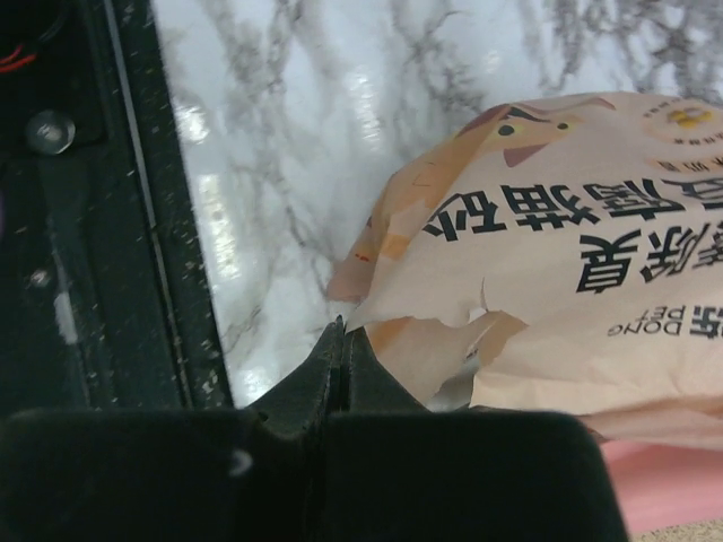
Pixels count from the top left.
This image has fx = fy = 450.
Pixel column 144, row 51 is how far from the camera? 31.7 cm
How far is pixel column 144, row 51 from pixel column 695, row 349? 37.8 cm
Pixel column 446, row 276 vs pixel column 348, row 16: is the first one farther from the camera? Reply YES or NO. NO
